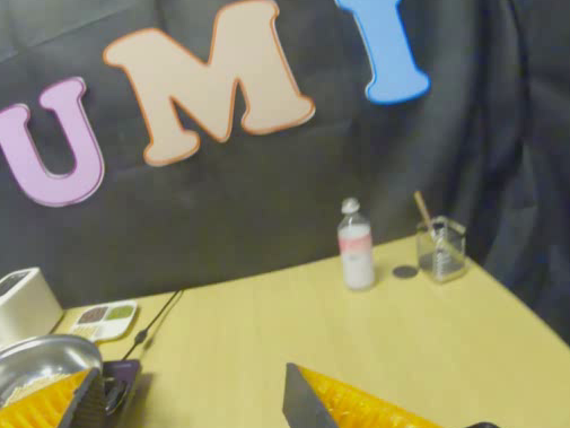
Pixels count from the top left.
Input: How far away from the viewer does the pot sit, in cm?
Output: 42.2 cm
